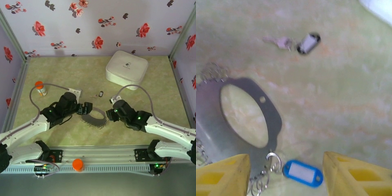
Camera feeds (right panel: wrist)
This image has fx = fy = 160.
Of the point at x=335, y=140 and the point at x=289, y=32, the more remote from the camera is the point at x=289, y=32.
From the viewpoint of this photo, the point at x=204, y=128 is 22.3 cm away.
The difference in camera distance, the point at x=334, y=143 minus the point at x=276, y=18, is -8.2 cm.
